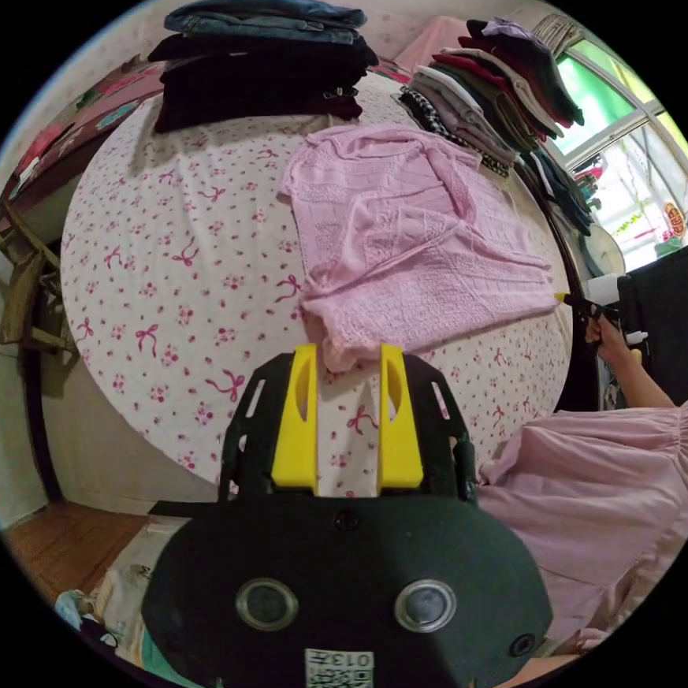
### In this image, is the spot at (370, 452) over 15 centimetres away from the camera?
yes

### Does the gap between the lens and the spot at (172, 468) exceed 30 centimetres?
no

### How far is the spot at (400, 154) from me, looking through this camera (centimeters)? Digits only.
35.3

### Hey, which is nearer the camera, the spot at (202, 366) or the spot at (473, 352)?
spot at (202, 366)

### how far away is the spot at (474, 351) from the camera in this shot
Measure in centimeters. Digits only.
30.9

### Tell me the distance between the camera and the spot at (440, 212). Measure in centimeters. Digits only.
34.0

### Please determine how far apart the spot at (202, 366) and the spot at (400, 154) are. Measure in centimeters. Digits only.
51.1

